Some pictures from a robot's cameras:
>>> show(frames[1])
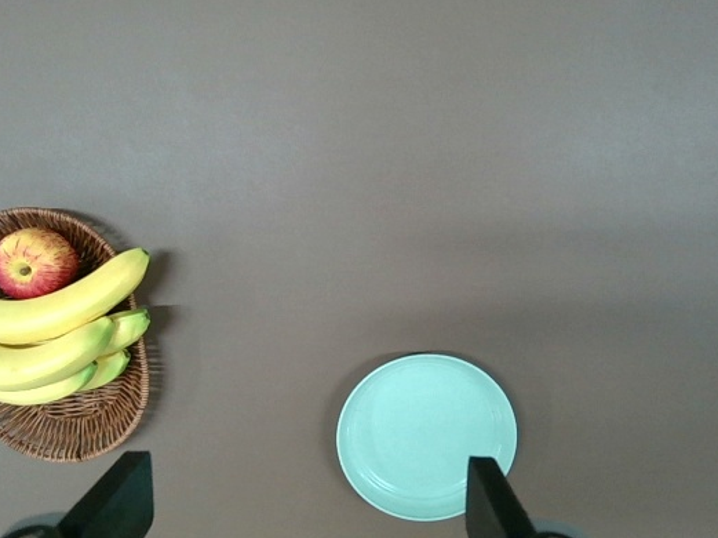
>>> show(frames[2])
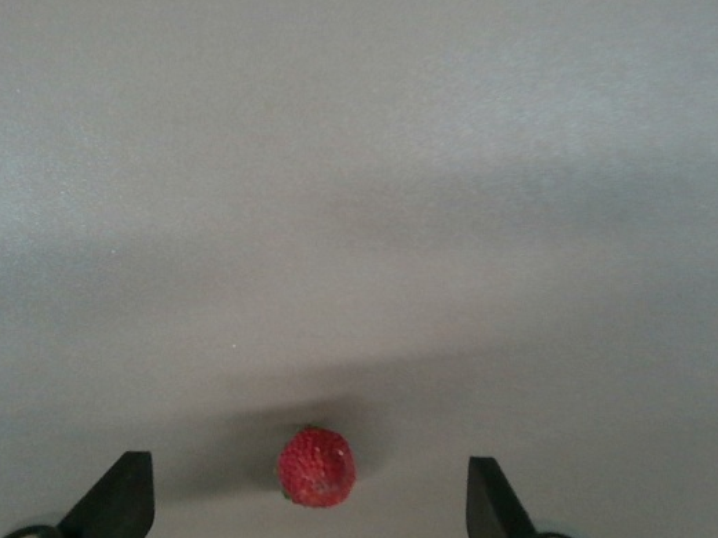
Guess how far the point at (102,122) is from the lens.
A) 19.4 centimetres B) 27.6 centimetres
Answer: A)
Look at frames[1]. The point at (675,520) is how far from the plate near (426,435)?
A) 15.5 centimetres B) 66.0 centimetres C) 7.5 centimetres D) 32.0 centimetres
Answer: D)
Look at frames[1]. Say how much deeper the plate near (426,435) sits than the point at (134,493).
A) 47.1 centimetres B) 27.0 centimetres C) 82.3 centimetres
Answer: A)
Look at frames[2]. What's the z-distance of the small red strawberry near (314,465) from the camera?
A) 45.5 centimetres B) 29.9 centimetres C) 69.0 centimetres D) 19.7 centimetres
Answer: D)
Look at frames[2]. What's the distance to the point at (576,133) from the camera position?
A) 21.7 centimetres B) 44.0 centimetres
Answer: A)
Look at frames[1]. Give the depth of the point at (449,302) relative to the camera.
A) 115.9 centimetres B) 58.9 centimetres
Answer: B)
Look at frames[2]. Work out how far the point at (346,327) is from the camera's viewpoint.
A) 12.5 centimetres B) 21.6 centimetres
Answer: B)
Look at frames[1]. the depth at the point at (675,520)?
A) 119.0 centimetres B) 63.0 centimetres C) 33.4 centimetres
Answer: B)
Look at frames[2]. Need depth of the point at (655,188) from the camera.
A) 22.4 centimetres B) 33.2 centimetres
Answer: A)
